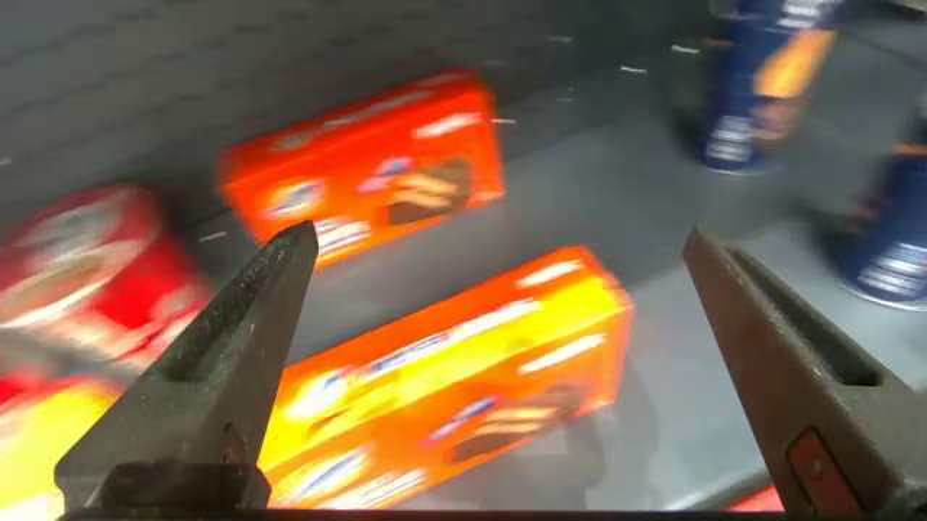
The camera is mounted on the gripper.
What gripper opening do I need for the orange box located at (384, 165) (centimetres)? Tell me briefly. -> 10.4 cm, roughly.
